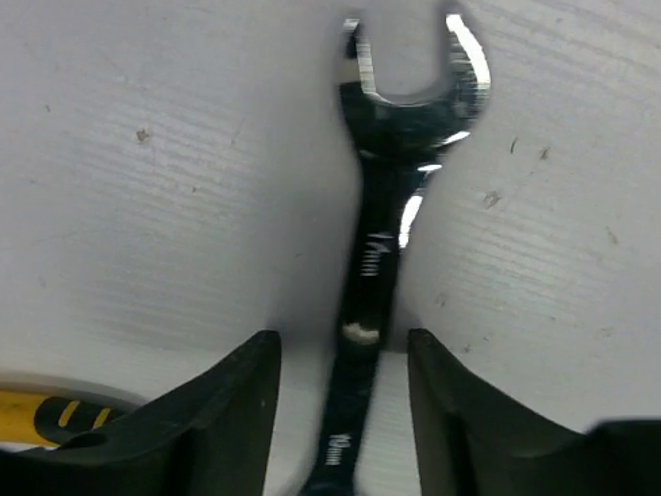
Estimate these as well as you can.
Estimate how far from the lens point (600, 350) is.
A) 214 mm
B) 144 mm
=> B)
Guess how far the silver wrench @ (380, 220) is from the lens.
A) 131 mm
B) 70 mm
=> A)
Looking at this photo, is point (330, 477) or point (238, 269) farther from where the picture was taken?
A) point (330, 477)
B) point (238, 269)
=> A)
